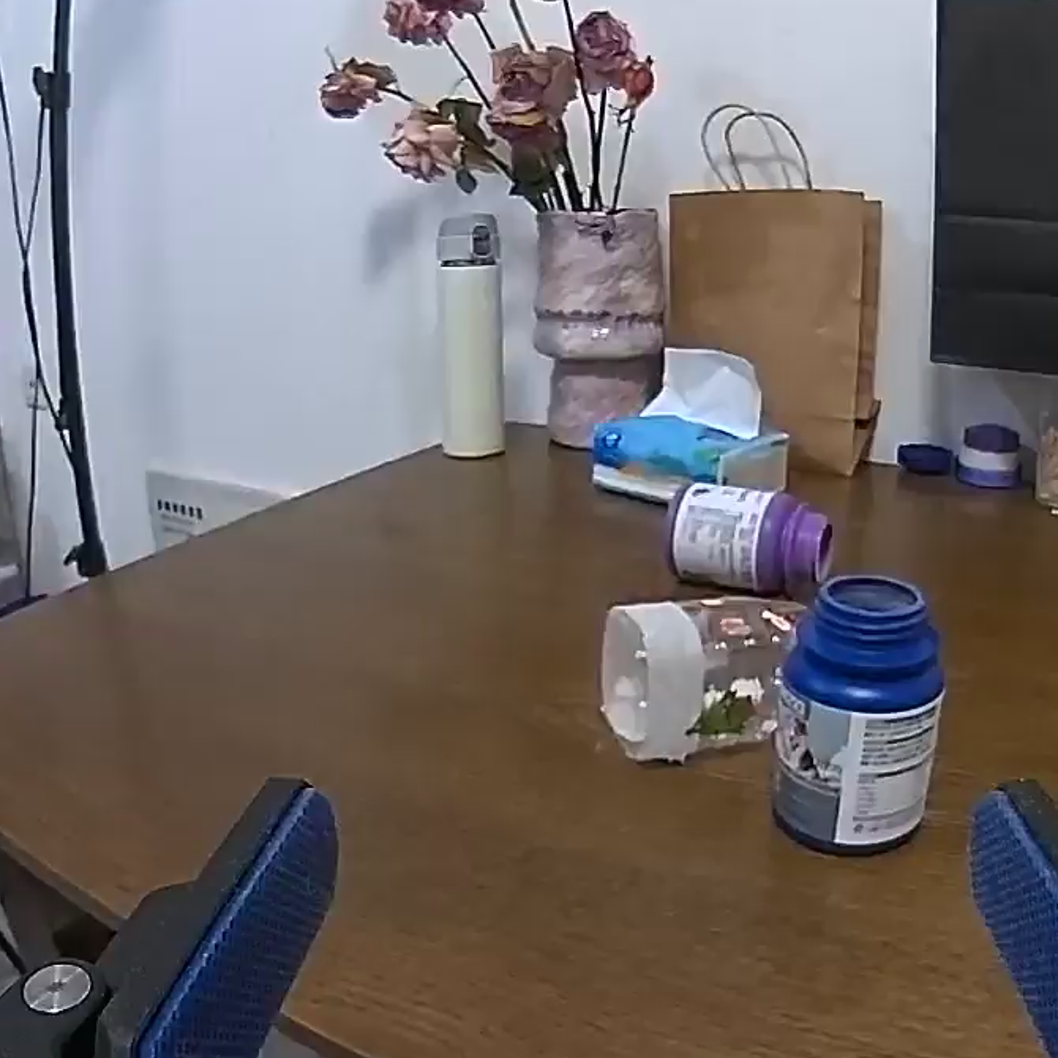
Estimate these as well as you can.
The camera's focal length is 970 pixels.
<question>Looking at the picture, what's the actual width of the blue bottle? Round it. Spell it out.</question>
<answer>six centimetres</answer>
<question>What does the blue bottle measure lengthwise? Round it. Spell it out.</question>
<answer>eleven centimetres</answer>
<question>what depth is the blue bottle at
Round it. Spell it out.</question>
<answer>thirty-four centimetres</answer>
